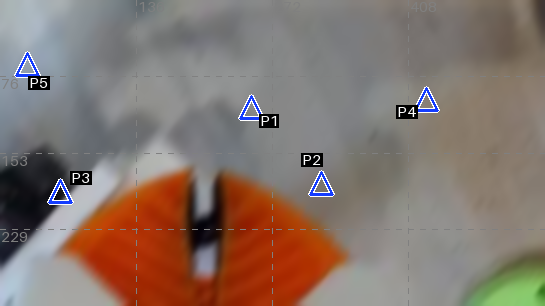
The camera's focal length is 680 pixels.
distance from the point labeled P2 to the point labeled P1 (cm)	5.7
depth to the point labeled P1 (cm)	37.0
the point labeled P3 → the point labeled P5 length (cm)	19.6
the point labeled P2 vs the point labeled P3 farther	point labeled P2
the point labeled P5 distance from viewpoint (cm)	36.5
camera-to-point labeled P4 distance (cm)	37.0
